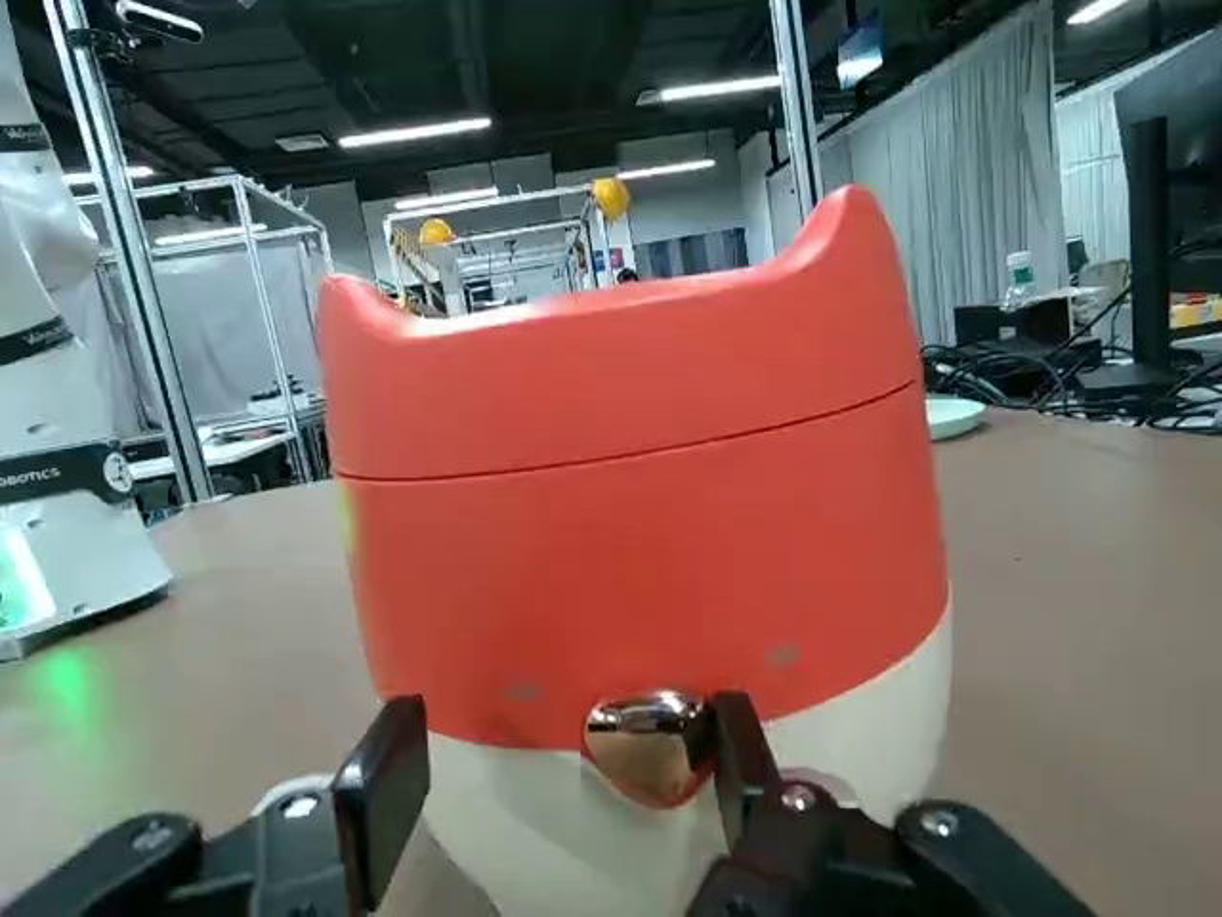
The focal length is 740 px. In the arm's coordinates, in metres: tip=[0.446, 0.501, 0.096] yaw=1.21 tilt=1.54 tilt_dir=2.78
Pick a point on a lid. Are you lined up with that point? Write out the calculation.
Lid: pixel (632, 363)
Where the gripper would land if it went straight down: (573, 720)
Offset right in the picture ≈ 0.023 m
Offset up in the picture ≈ -0.002 m
Picture right, in the arm's axes = (cos(yaw), sin(yaw)) = (cos(1.21), sin(1.21)) = (0.353, 0.936)
Picture up, in the arm's axes = (-sin(yaw), cos(yaw)) = (-0.936, 0.353)
Move = offset right × picture right + offset up × picture up = 0.023 × (0.353, 0.936) + (-0.002) × (-0.936, 0.353) = (0.010, 0.021) m
Target = tip + move = (0.446, 0.501) + (0.010, 0.021) = (0.456, 0.522) m
Length of the move = √(0.010² + 0.021²) = 0.023 m
Lined up (within 0.02 m)? 0.023 ≥ 0.02, so no
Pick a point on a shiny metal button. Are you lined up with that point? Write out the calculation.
Shiny metal button: pixel (648, 740)
Where the gripper would land if it went straight down: (573, 720)
Offset right in the picture ≈ 0.015 m
Offset up in the picture ≈ -0.005 m
Picture right, in the arm's axes = (cos(yaw), sin(yaw)) = (cos(1.21), sin(1.21)) = (0.353, 0.936)
Picture up, in the arm's axes = (-sin(yaw), cos(yaw)) = (-0.936, 0.353)
Move = offset right × picture right + offset up × picture up = 0.015 × (0.353, 0.936) + (-0.005) × (-0.936, 0.353) = (0.010, 0.012) m
Target = tip + move = (0.446, 0.501) + (0.010, 0.012) = (0.456, 0.513) m
Length of the move = √(0.010² + 0.012²) = 0.016 m
Lined up (within 0.02 m)? 0.016 < 0.02, so yes
